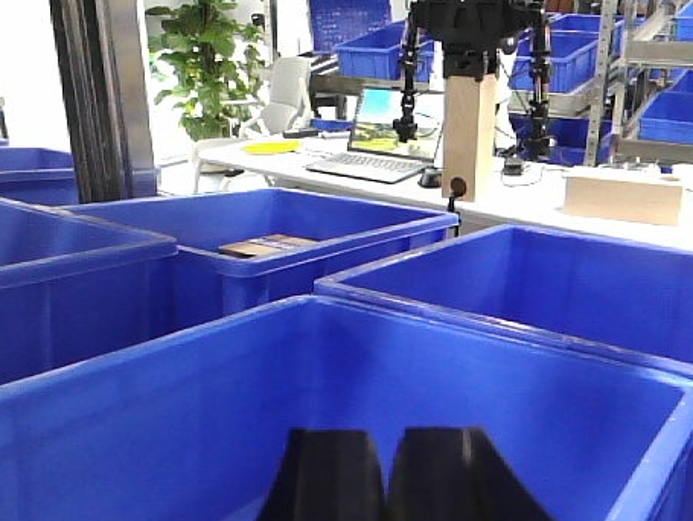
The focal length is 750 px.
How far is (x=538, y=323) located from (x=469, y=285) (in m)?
0.121

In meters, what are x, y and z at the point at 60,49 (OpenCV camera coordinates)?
(-0.391, -0.289, 1.066)

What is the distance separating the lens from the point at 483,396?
536 millimetres

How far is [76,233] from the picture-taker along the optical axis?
77.5cm

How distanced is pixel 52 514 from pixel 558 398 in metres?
0.318

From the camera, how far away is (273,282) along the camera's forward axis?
0.744m

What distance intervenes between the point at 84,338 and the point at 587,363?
422 millimetres

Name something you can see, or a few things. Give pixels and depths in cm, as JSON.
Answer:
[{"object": "blue bin", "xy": [93, 483], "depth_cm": 44.3}]

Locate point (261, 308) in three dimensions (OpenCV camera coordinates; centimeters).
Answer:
(-6.4, 3.7, 57.1)

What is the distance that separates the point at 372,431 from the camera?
1.946 feet

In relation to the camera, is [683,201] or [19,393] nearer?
[19,393]

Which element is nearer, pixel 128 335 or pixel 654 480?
pixel 654 480

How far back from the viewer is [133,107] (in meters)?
1.094

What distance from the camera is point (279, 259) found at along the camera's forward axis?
74.7cm

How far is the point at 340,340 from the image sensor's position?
598mm

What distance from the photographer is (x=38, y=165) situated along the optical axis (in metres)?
1.456

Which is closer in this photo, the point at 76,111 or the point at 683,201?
the point at 76,111
